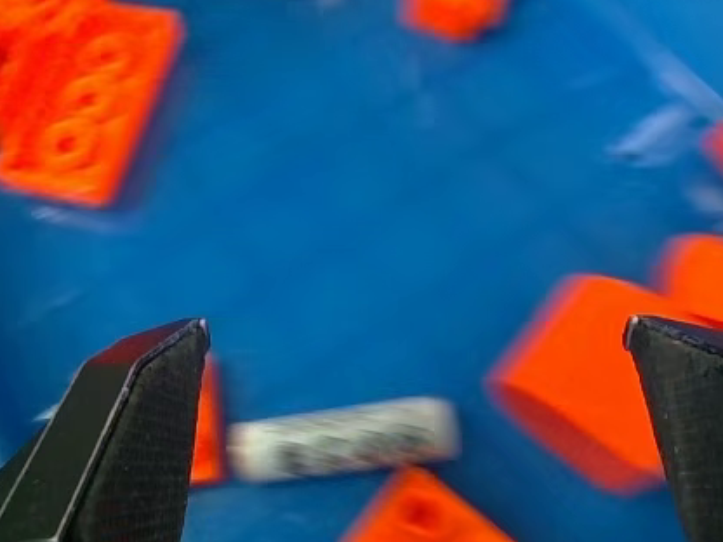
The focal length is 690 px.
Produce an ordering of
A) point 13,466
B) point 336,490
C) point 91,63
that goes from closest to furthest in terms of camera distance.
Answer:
point 13,466, point 336,490, point 91,63

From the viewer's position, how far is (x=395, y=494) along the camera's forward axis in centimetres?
13.3

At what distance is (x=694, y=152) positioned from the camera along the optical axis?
0.593 feet

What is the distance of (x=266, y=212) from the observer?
0.18 m

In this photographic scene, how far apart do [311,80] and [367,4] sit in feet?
0.11

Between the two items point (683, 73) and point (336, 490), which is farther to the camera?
point (683, 73)

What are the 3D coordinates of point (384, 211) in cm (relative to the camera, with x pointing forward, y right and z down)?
(17.8, 0.6, -1.5)

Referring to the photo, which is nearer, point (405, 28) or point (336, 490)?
point (336, 490)

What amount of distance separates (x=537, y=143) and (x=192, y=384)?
12.6 cm

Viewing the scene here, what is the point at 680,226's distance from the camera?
0.17 m

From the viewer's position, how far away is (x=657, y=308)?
14.0cm

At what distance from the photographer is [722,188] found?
0.17 m

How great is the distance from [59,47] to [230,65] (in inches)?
1.86

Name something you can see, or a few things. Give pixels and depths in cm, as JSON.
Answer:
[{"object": "battery", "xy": [341, 436], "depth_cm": 14.1}]

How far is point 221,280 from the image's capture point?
0.17 m

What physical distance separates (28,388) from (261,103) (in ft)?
0.32

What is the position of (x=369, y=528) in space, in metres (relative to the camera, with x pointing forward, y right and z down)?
(0.129, 0.001, 0.049)

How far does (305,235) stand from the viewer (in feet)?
0.57
